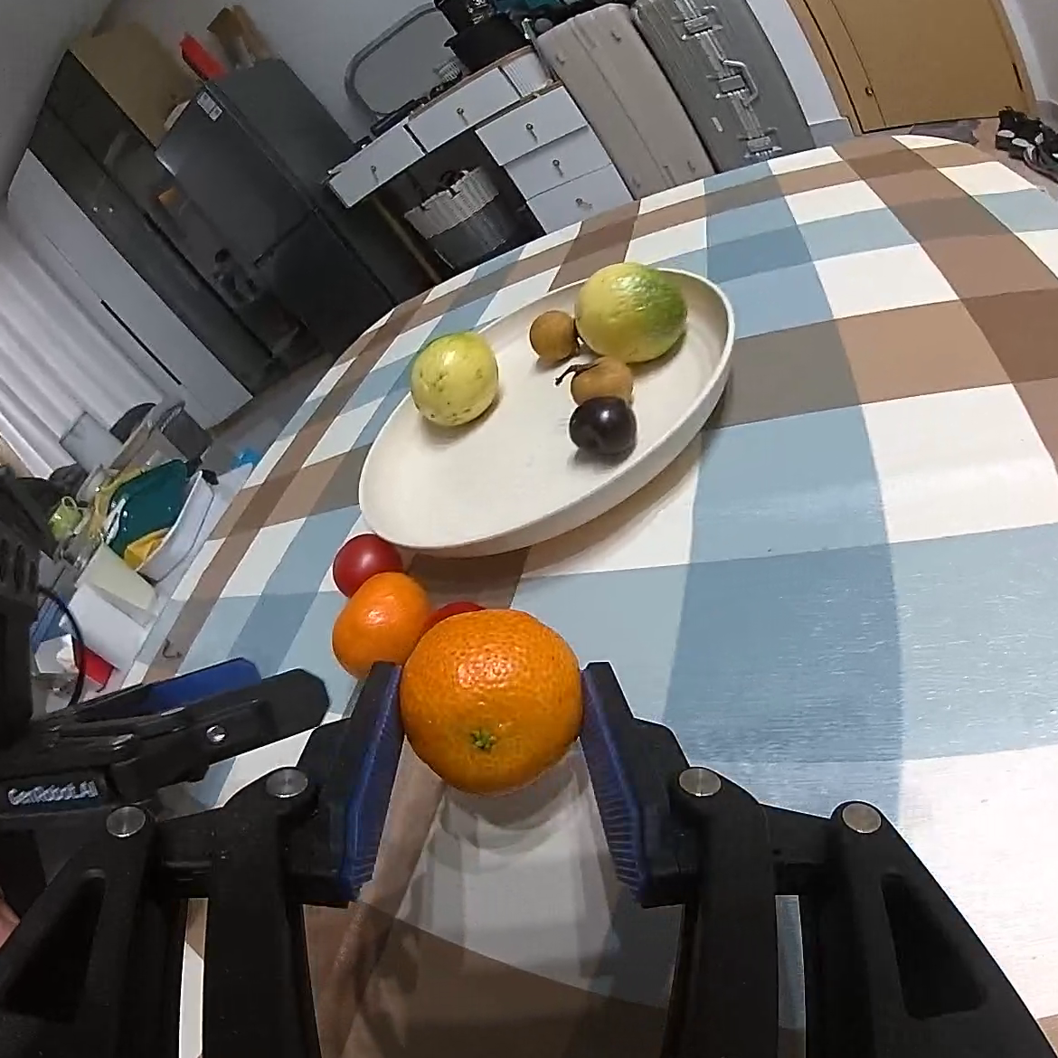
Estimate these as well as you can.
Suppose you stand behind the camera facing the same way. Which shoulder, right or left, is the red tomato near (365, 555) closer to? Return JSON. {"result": "left"}
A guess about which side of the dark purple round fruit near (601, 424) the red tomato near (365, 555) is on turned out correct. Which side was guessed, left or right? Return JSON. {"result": "left"}
